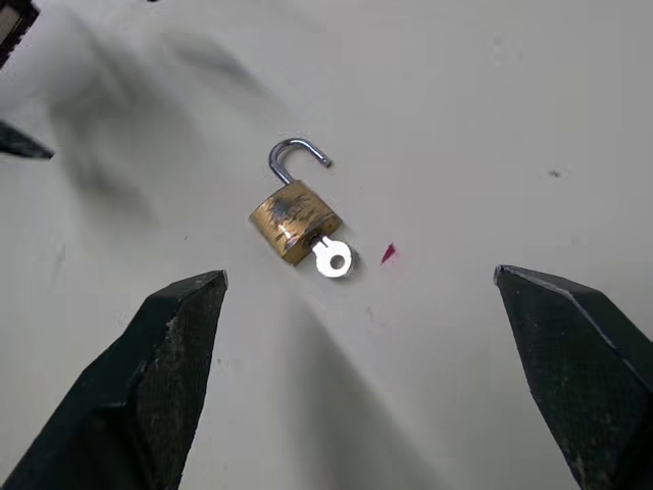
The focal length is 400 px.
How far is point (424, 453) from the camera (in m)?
0.107
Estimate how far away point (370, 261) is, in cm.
13.7
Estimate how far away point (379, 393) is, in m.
0.118
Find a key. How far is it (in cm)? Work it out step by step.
Location: (333, 258)
Edges: (326, 277), (338, 241)
Apparent size = sqrt((338 - 326)**2 + (277 - 241)**2) = 38 px
Real size ~ 1.3 cm
Depth = focal length * real size / apparent size = 400 * 1.3 / 38 = 13.7 cm
